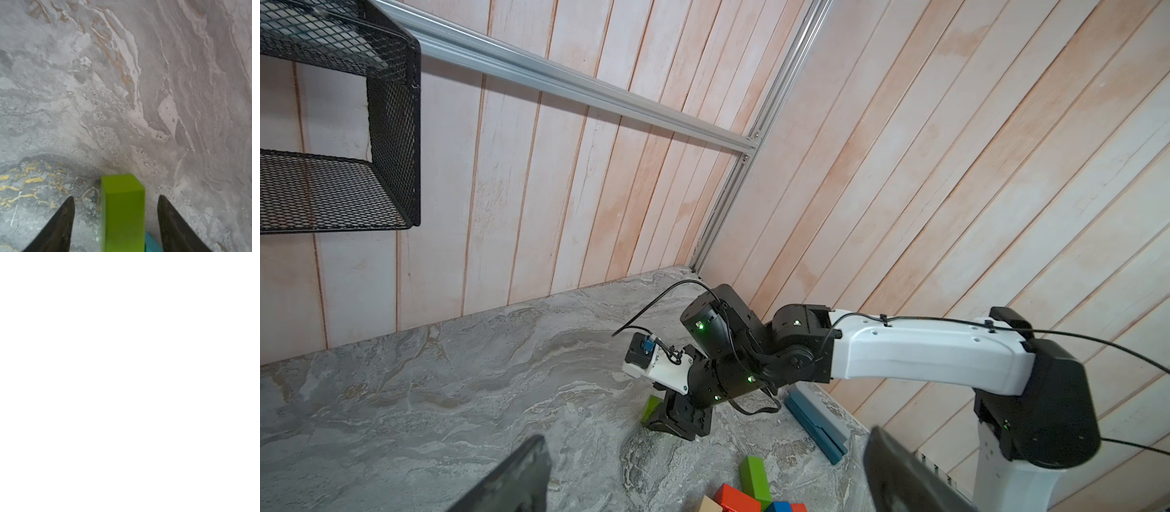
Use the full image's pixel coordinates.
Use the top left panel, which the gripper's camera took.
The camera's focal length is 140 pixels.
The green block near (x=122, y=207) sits 9.8 centimeters from the camera.
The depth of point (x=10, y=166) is 10.3 centimeters.
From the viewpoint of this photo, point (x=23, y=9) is 10.1 centimeters away.
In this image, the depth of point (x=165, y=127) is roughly 13.8 centimeters.
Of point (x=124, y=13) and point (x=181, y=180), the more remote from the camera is point (x=181, y=180).
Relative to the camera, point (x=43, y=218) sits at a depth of 11.1 centimeters.
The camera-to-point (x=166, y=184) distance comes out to 14.1 centimeters.
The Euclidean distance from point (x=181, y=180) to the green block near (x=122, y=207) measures 7.6 centimeters.
